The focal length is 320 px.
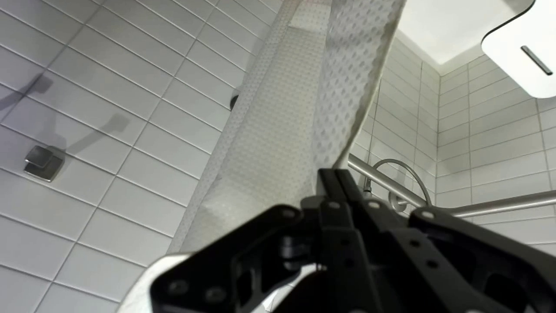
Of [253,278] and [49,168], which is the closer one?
[253,278]

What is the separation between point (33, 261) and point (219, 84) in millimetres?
566

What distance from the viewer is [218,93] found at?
872mm

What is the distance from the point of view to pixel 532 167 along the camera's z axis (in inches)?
40.04

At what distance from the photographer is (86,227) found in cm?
61.5

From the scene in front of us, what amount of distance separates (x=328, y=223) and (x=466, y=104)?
1530 mm

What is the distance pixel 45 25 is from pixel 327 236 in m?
0.847

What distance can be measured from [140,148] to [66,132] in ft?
0.461

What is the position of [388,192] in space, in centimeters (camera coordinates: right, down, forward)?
(38.6, 12.6, 112.2)

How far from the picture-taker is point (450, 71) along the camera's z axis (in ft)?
5.218

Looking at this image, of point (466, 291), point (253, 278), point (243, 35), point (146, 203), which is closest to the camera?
point (466, 291)

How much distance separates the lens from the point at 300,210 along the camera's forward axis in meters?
0.126

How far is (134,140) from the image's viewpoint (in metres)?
0.711

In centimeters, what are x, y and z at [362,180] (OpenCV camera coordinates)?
(28.3, 8.1, 107.4)

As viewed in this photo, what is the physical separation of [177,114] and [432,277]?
2.539 feet

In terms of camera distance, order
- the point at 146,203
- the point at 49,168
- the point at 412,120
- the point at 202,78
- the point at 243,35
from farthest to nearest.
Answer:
the point at 412,120, the point at 243,35, the point at 202,78, the point at 146,203, the point at 49,168

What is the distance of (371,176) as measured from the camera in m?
1.038

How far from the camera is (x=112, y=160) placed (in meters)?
0.672

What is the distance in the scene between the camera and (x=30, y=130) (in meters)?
0.612

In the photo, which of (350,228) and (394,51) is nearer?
(350,228)

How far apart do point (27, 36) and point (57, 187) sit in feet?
1.086

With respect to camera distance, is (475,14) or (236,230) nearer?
(236,230)

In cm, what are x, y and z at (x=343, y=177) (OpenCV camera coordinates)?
(3.2, 1.0, 15.5)
